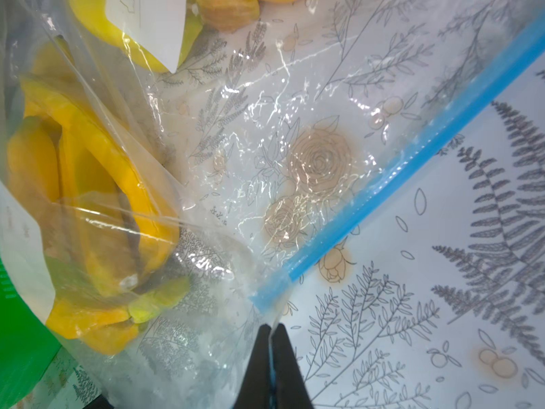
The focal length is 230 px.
### what is distance of the point at (173,16) to the camera
Round it.
0.13 metres

### How far away does the point at (264,148) sit from the point where this was shot? Round it.
0.16 metres

### How far are the point at (346,53) and the point at (481,143) from each other? Round it.
0.08 metres

### How do the point at (125,27) and the point at (481,143) compare, which is closer to the camera?
The point at (481,143)

### I want to know how far the point at (125,27) is from the point at (318,149). Round it.
0.14 metres

### From this vantage point, how far off is the point at (318,149)? Round it.
0.14 metres

### Figure out whether the point at (228,311) or the point at (346,53) is nearer the camera.
The point at (346,53)

